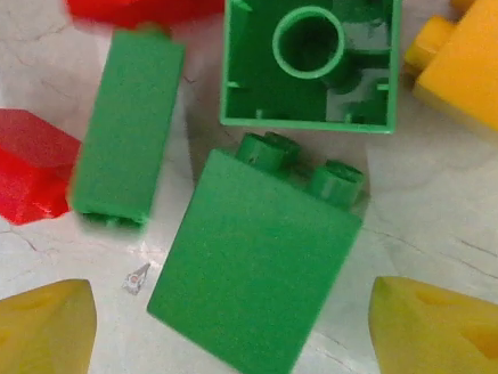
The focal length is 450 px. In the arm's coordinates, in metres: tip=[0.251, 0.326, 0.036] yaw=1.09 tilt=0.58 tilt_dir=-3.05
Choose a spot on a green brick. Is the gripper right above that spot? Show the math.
Green brick: at (251, 286)
Going straight down, the gripper lands at: (230, 301)
Gap right in the image ≈ 0.007 m
Gap up in the image ≈ 0.006 m
Image right, in the arm's axes = (cos(yaw), sin(yaw)) = (cos(1.09), sin(1.09)) = (0.462, 0.887)
Image up, in the arm's axes = (-sin(yaw), cos(yaw)) = (-0.887, 0.462)
Move = gap right · image right + gap up · image up = 0.007 · (0.462, 0.887) + 0.006 · (-0.887, 0.462) = (-0.002, 0.009) m
Target = tip + move = (0.251, 0.326) + (-0.002, 0.009) = (0.249, 0.335) m
Distance to move = √((-0.002)² + 0.009²) = 0.009 m
Lined up (within 0.02 m)? 0.009 < 0.02, so yes
